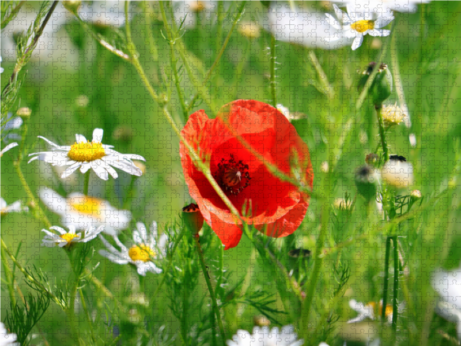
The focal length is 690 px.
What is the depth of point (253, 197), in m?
0.322
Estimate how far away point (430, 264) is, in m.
0.353
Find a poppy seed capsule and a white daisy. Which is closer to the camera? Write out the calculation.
Poppy seed capsule: pixel (193, 218), depth ≈ 27.7 cm
White daisy: pixel (90, 157), depth ≈ 30.7 cm
Compare the depths: 27.7 < 30.7
Closer to the camera: poppy seed capsule
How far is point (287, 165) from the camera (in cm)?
30.7
